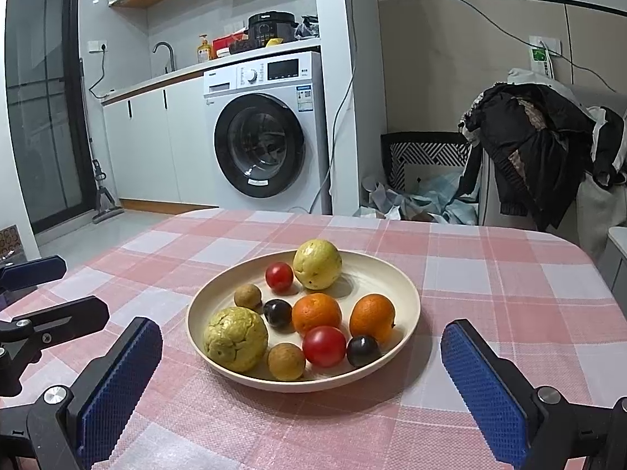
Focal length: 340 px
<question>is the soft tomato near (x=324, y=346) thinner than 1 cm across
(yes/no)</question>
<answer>no</answer>
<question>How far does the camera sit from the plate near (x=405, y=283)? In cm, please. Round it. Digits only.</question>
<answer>29</answer>
